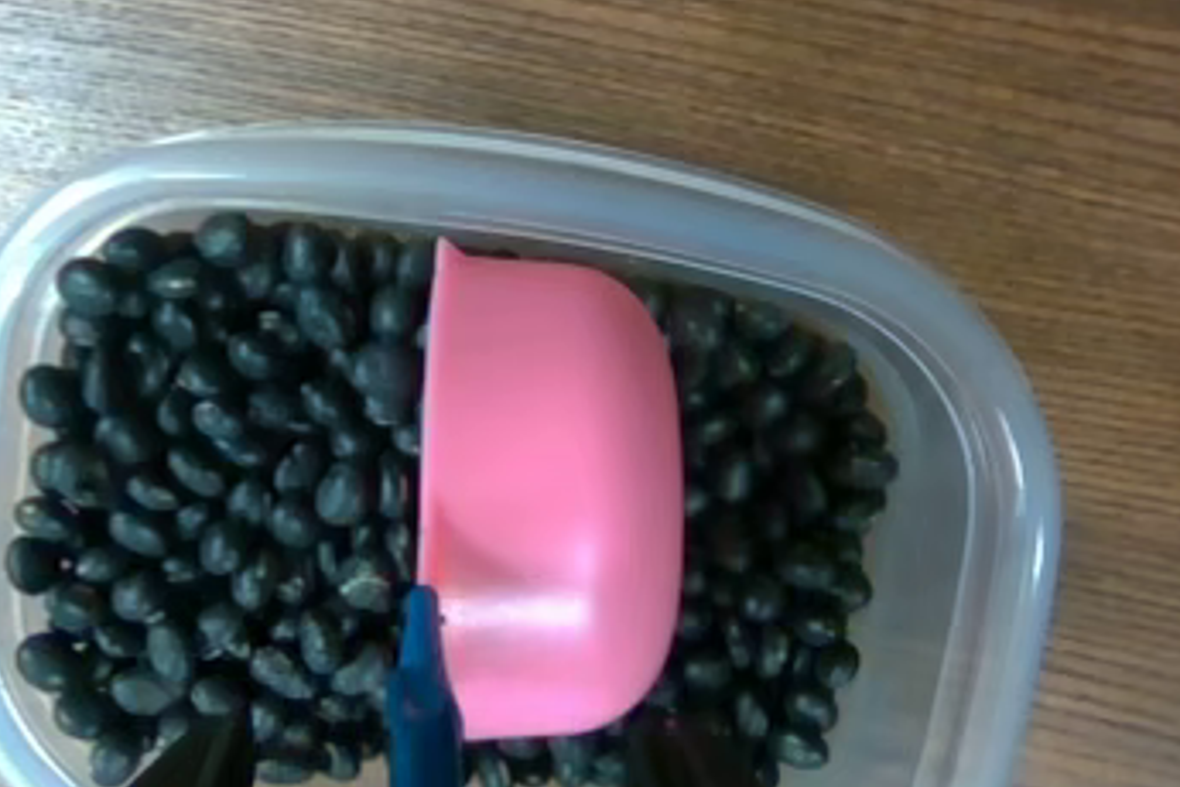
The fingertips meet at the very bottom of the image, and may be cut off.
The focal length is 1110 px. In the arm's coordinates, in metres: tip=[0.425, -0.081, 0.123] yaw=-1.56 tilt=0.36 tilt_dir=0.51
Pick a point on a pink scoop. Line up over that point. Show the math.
Pink scoop: pixel (552, 473)
Spot straight below the gripper: (522, 594)
Error right in the image ≈ 0.003 m
Error up in the image ≈ 0.016 m
Image right, in the arm's axes = (cos(yaw), sin(yaw)) = (cos(-1.56), sin(-1.56)) = (0.011, -1.000)
Image up, in the arm's axes = (-sin(yaw), cos(yaw)) = (1.000, 0.011)
Move = error right · image right + error up · image up = 0.003 · (0.011, -1.000) + 0.016 · (1.000, 0.011) = (0.016, -0.003) m
Goal = tip + move = (0.425, -0.081) + (0.016, -0.003) = (0.441, -0.084) m
Distance to move = √(0.016² + (-0.003)²) = 0.016 m
Lined up before moving (within 0.02 m)? 0.016 < 0.02, so yes
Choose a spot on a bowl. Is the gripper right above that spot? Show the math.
Bowl: pixel (627, 213)
Spot straight below the gripper: (522, 594)
Error right in the image ≈ 0.012 m
Error up in the image ≈ 0.049 m
Image right, in the arm's axes = (cos(yaw), sin(yaw)) = (cos(-1.56), sin(-1.56)) = (0.011, -1.000)
Image up, in the arm's axes = (-sin(yaw), cos(yaw)) = (1.000, 0.011)
Move = error right · image right + error up · image up = 0.012 · (0.011, -1.000) + 0.049 · (1.000, 0.011) = (0.049, -0.011) m
Goal = tip + move = (0.425, -0.081) + (0.049, -0.011) = (0.474, -0.092) m
Distance to move = √(0.049² + (-0.011)²) = 0.050 m
Lined up (within 0.02 m)? 0.050 ≥ 0.02, so no
